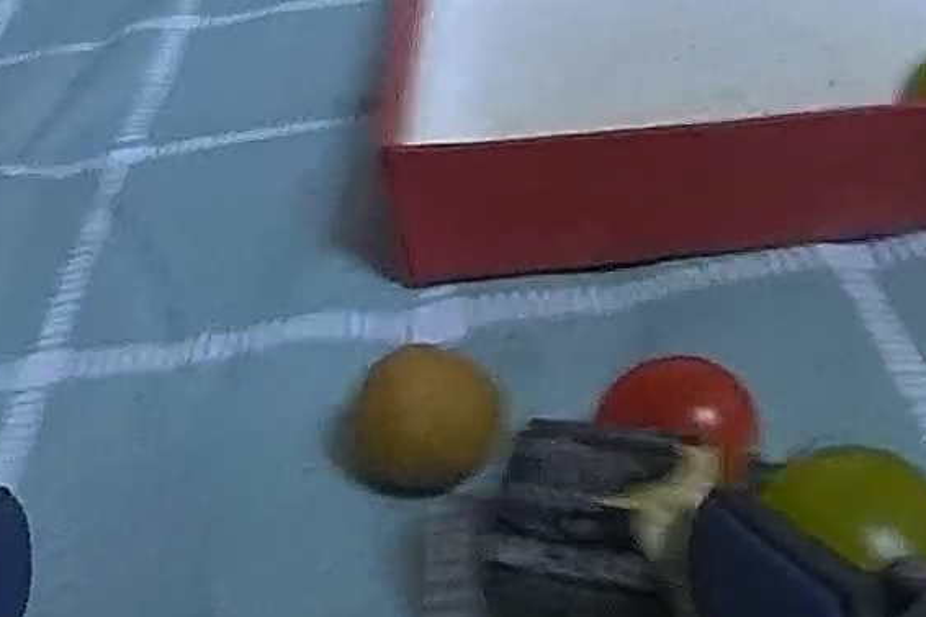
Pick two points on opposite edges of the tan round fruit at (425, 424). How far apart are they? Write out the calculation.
Actual size ≈ 2.6 cm
Endpoints: (403, 491), (450, 350)
Size in pixels = sqrt((450 - 403)^2 + (491 - 350)^2) = 149 px
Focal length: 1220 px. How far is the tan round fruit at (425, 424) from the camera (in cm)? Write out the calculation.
Depth = focal length * actual size / size in pixels = 1220 * 2.6 / 149 = 21.3 cm
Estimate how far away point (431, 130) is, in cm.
32.6
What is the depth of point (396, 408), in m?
0.205
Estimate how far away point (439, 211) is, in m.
0.256
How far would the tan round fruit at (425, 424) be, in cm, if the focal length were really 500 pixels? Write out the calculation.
Depth = focal length * actual size / size in pixels = 500 * 2.6 / 149 = 8.7 cm
